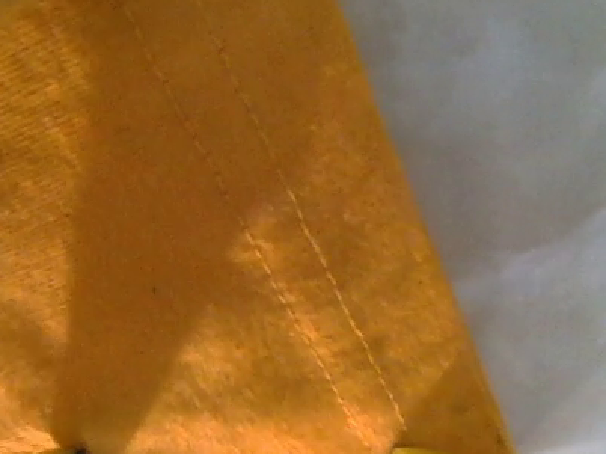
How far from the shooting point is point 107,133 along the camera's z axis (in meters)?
0.071

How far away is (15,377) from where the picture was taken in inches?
3.19

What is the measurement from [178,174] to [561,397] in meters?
0.069

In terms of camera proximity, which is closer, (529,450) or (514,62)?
(514,62)

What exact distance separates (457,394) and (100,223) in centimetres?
5.8

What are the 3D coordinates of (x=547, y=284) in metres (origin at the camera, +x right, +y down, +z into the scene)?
(0.034, 0.008, 0.088)

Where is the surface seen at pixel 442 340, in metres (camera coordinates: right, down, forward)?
(0.020, 0.016, 0.088)

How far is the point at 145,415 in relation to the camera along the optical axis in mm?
86

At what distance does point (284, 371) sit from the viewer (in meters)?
0.086

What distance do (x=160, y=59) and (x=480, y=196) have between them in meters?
0.044

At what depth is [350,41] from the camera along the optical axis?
7.1 cm

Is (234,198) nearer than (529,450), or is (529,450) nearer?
(234,198)

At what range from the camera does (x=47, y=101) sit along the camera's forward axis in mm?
69

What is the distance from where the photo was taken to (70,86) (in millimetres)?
68

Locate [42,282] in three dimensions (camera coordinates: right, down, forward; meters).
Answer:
(-0.035, 0.008, 0.077)

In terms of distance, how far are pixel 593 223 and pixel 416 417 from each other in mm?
37

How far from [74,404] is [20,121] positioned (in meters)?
0.042

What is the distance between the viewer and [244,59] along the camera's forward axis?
0.231 feet

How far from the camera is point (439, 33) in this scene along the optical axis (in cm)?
7.2
